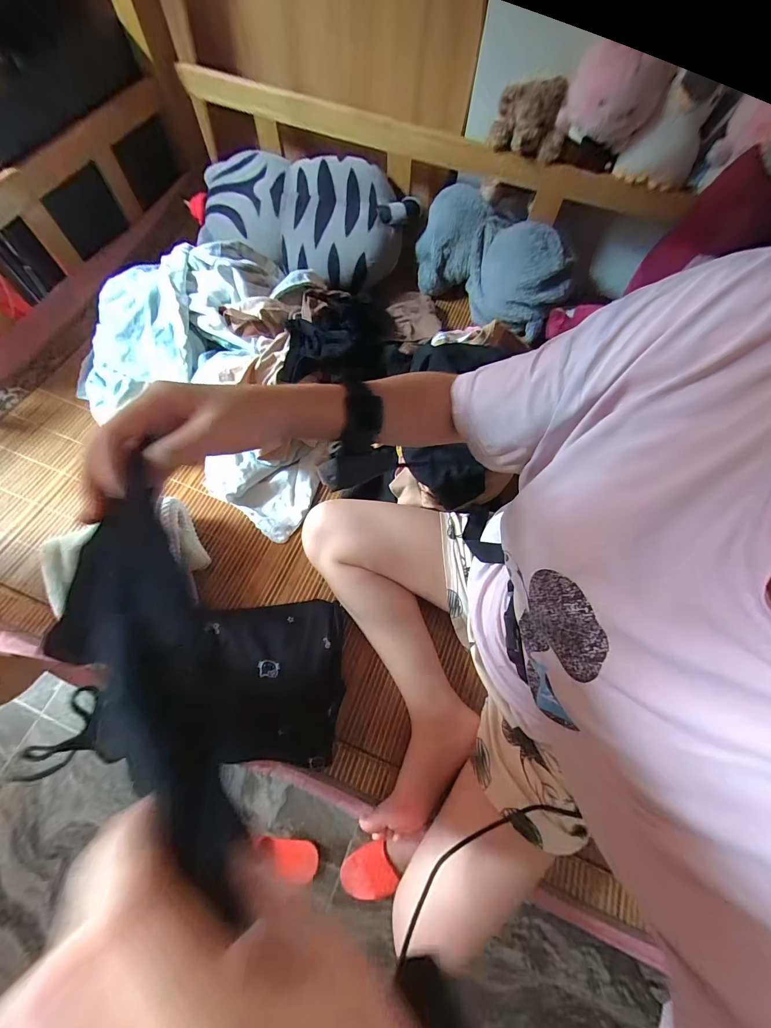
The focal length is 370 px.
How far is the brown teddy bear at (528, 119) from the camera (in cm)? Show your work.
Opposite edges: (547, 78), (547, 163)
Actual size ≈ 17.2 cm
Apparent size = 163 - 78 = 85 px
Depth = focal length × actual size / apparent size = 370 × 17.2 / 85 = 74.9 cm
